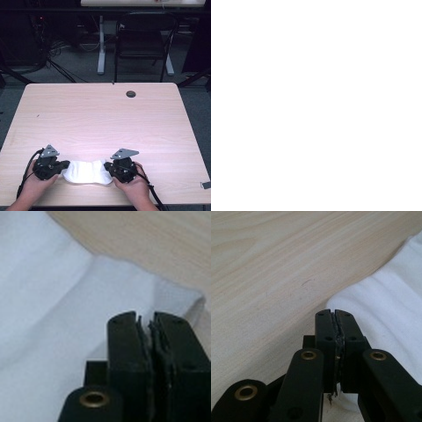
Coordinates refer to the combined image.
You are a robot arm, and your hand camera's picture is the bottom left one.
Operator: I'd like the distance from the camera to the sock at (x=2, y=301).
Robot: 164 mm
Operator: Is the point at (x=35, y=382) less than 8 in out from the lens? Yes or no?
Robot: yes
